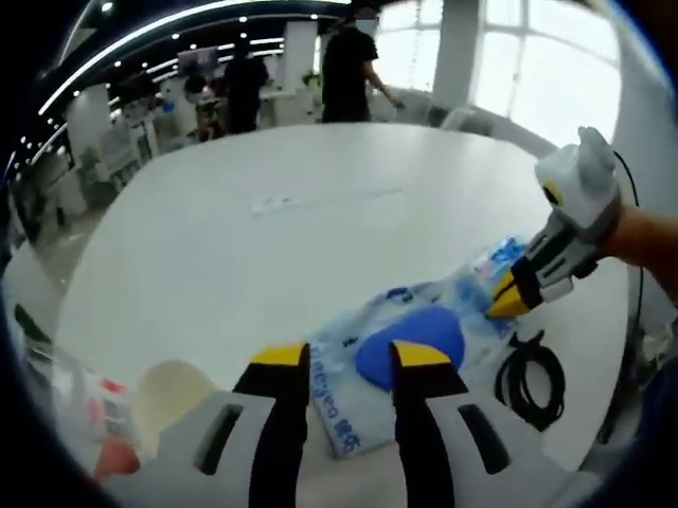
> In terms of distance to the camera, which is greater: the spot at (216, 239) or the spot at (357, 139)?
The spot at (357, 139)
> Could you work out the distance between the spot at (427, 207) and the spot at (326, 150)?
328 mm
> Say which is nearer to the lens: the spot at (425, 93) or the spot at (427, 207).
The spot at (427, 207)
> Looking at this photo, would you say the spot at (429, 280) is nearer to the camera than the spot at (326, 150)? True or false?
True
